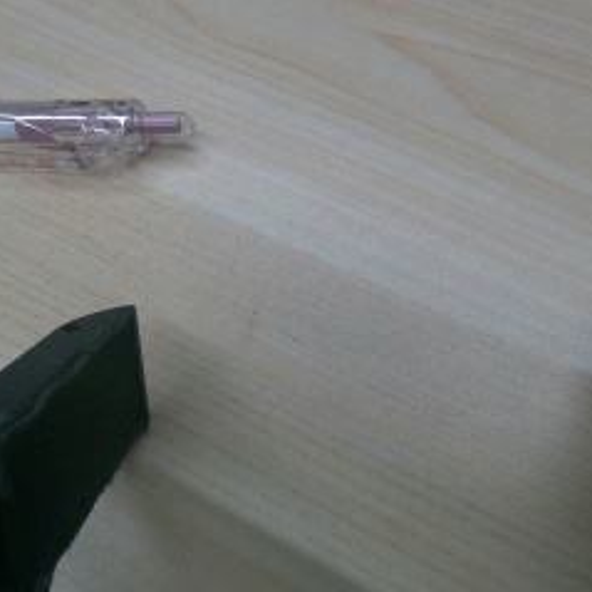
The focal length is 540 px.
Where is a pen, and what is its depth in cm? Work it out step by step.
Position in the image: (80, 137)
Edges: (6, 102), (6, 167)
Apparent span = 167 - 102 = 65 px
Actual span ~ 1.4 cm
Distance from the camera = focal length * actual span / apparent span = 540 * 1.4 / 65 = 11.6 cm
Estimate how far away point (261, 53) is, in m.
0.143
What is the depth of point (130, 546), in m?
0.089
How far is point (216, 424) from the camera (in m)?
0.098
